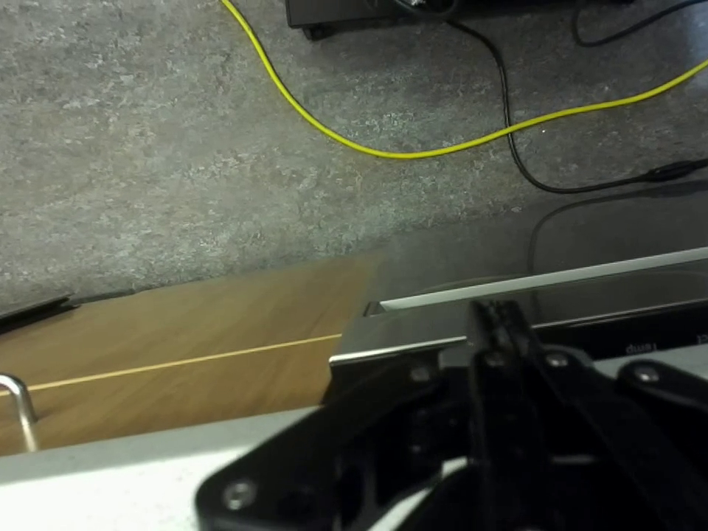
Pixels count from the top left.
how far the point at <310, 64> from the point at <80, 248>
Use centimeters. Somewhere around 61.5 centimeters.
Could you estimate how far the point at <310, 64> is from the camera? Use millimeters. The point at <310, 64> sits about 1039 millimeters away.
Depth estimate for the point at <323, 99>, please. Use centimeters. Roughly 104.7 centimeters from the viewpoint.
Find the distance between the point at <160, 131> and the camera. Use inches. Its depth is about 43.7 inches.
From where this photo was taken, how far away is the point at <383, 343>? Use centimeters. Estimated at 25.4 centimeters.
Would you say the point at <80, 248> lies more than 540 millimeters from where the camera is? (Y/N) Y
